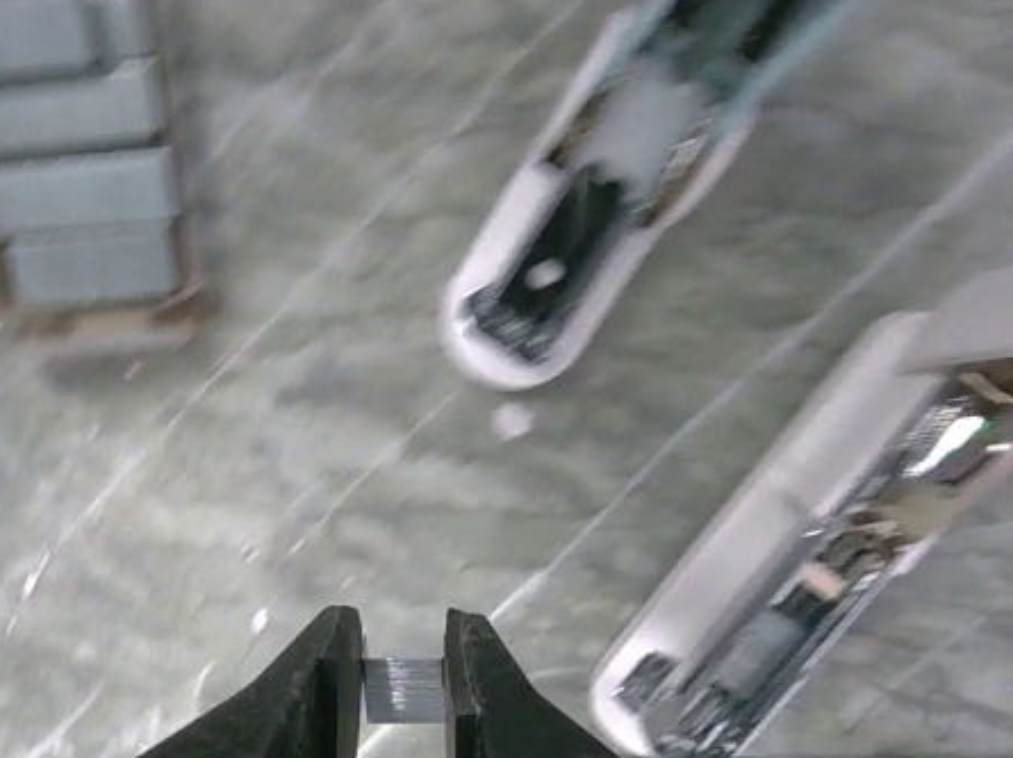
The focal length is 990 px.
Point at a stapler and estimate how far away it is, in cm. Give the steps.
Pixel: (633, 149)
Opposite edges: (565, 95), (700, 198)
Size in the image = √((700 − 565)² + (198 − 95)²) = 170 px
True size ≈ 2.9 cm
Distance from the camera = focal length × true size ÷ size in the image = 990 × 2.9 ÷ 170 = 16.9 cm
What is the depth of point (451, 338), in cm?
18.8
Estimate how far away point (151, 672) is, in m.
0.22
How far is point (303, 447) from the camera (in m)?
0.20
